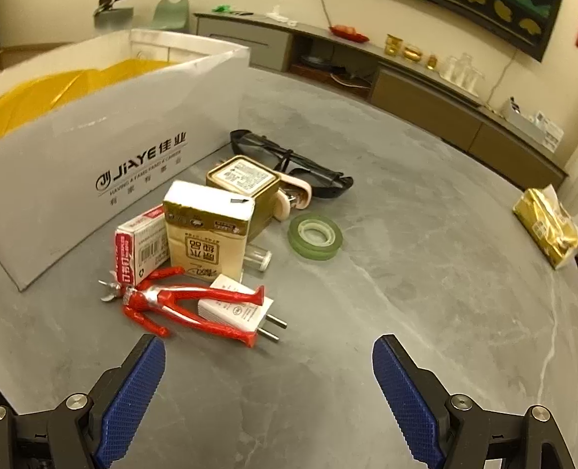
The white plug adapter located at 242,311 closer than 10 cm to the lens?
no
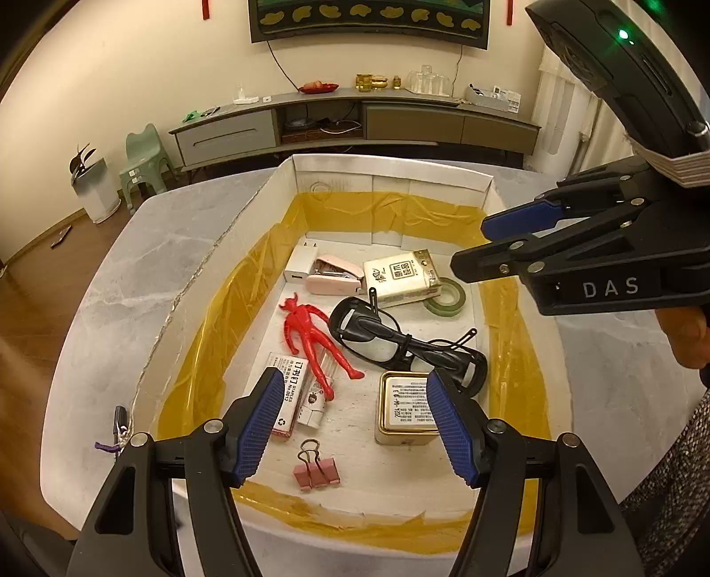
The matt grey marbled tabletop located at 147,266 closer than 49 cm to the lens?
yes
